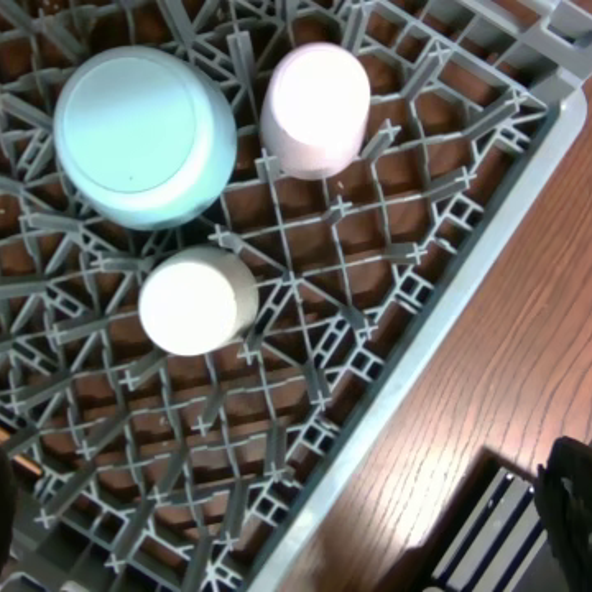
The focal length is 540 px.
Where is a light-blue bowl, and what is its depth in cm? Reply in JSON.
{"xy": [143, 114], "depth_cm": 31.8}
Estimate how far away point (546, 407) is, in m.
0.42
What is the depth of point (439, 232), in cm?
40.1
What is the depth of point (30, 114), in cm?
39.5
